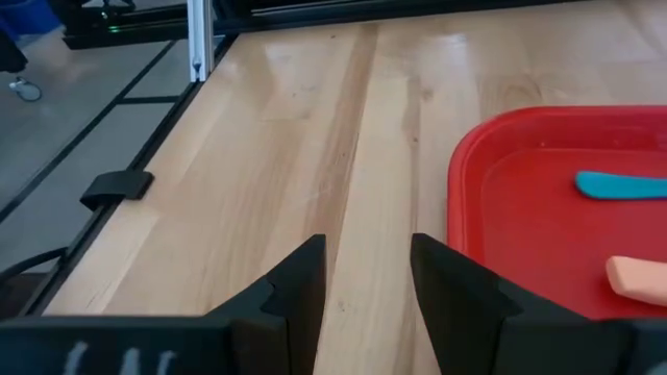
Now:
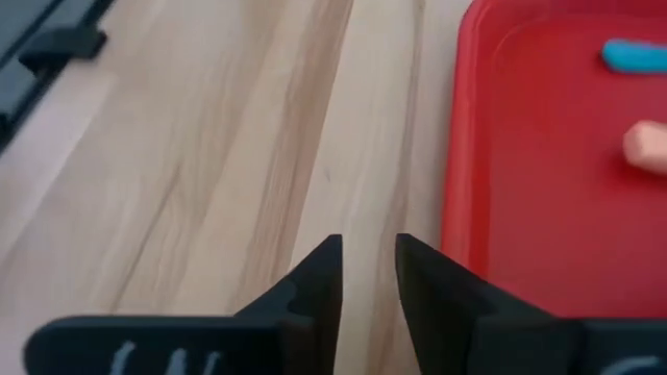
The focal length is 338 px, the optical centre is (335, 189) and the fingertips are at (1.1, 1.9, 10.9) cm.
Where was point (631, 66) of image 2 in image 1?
[601, 193]
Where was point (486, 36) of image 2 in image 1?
[473, 169]
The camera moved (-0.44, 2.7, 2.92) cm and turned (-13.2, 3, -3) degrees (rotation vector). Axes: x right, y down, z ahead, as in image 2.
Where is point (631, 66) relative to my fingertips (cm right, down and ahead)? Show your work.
Match in image 1: (601, 193)
Lens distortion: small
With the camera's turn undone = (601, 193) rotated by (13.2, -3, 3) degrees = (580, 129)
Parallax in y = 129 - 66 = 63 px
Pixels from centre = 129 - 189 = -60 px
Depth = (focal length * move down - pixels from centre * move ahead) / parallax = (338 * 2.7 - (-60) * 2.92) / 63 = (912.6 - (-175.2)) / 63 = 1087.8 / 63 = 17.3 cm
Right of the camera: about 15.4 cm
Down from the camera: about -6.4 cm
Offset = (right, down, depth) - fingertips = (15.4, -6.4, 17.3) - (1.1, 1.9, 10.9) = (14.3, -8.3, 6.4) cm
Would the fingertips close on that exact spot? no
